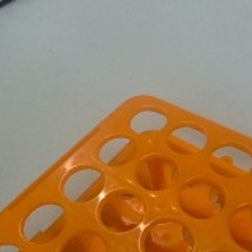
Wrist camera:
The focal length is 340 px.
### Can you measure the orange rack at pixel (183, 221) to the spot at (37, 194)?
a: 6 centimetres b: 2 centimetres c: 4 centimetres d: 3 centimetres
a

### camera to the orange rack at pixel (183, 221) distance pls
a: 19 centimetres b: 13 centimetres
b

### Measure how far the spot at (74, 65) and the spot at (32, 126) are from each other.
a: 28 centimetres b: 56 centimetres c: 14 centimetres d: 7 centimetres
d

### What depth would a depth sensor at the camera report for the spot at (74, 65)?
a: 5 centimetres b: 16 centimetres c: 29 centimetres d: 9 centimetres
c

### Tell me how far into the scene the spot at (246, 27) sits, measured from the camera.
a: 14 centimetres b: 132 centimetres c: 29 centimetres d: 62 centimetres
c

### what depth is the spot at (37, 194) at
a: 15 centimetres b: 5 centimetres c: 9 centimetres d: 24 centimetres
a

